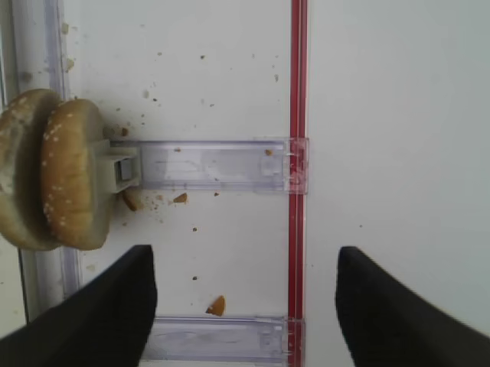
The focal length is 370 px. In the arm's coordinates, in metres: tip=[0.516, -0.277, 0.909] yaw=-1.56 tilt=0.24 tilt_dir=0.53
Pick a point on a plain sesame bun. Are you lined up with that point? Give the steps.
Plain sesame bun: at (24, 227)
Where the gripper would land: (269, 184)
Gap right in the image ≈ -0.114 m
Gap up in the image ≈ -0.006 m
Image right, in the arm's axes = (cos(yaw), sin(yaw)) = (cos(-1.56), sin(-1.56)) = (0.011, -1.000)
Image up, in the arm's axes = (-sin(yaw), cos(yaw)) = (1.000, 0.011)
Move = gap right × image right + gap up × image up = -0.114 × (0.011, -1.000) + (-0.006) × (1.000, 0.011) = (-0.007, 0.114) m
Target = tip + move = (0.516, -0.277) + (-0.007, 0.114) = (0.509, -0.163) m
Length of the move = √((-0.007)² + 0.114²) = 0.114 m
Lined up (within 0.02 m)? 0.114 ≥ 0.02, so no
